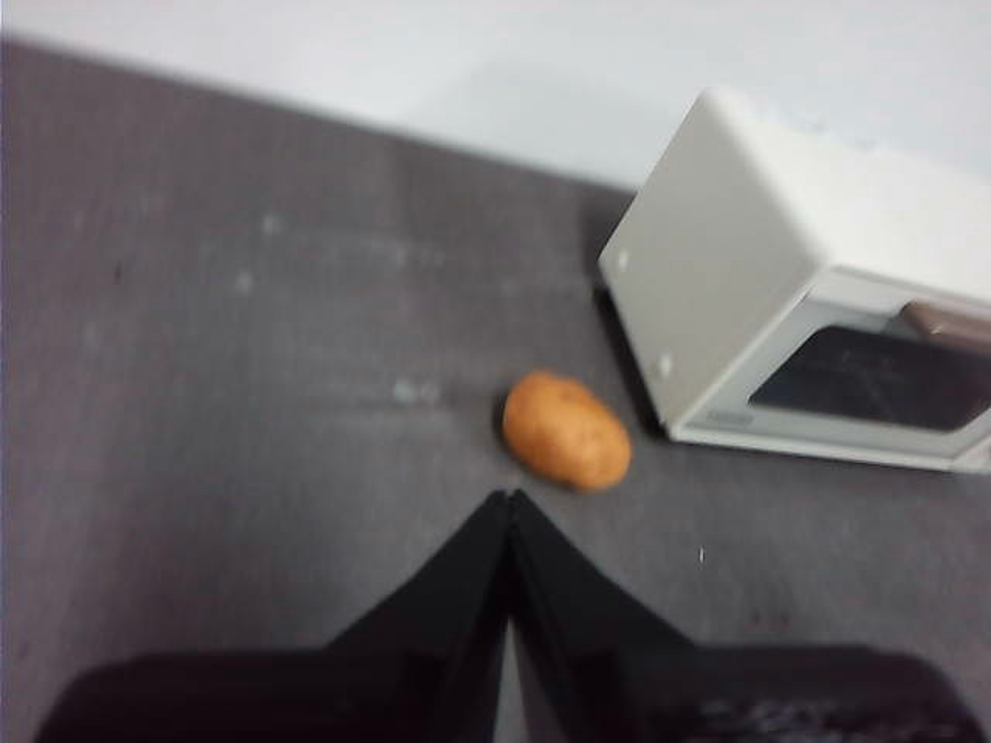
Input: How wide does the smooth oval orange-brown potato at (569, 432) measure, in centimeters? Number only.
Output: 9.1
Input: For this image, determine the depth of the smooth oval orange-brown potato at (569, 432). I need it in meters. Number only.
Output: 0.453
